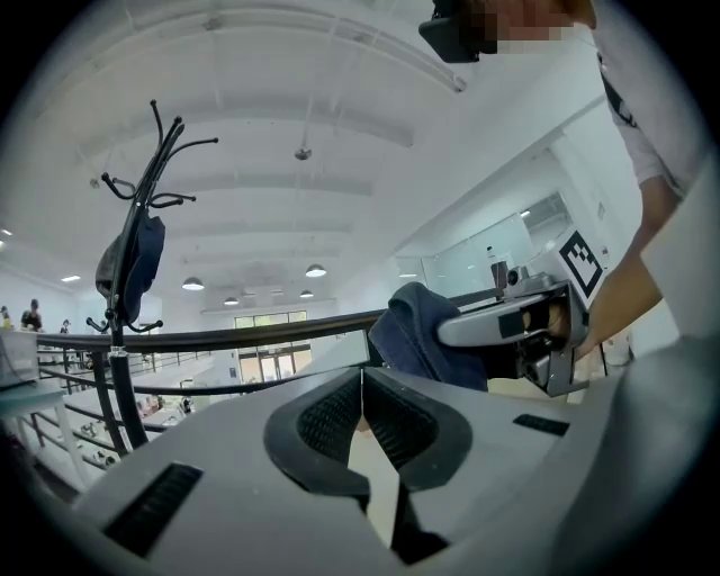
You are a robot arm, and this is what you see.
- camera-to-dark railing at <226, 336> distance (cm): 53
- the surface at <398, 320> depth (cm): 14
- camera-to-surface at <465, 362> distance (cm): 13
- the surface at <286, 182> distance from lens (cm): 365
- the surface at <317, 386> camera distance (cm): 8
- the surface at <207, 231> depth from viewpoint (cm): 403
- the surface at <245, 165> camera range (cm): 278
